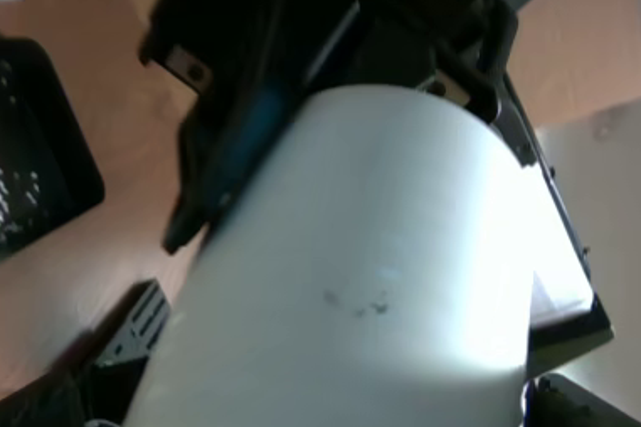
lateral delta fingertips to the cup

0.8 centimetres to the right

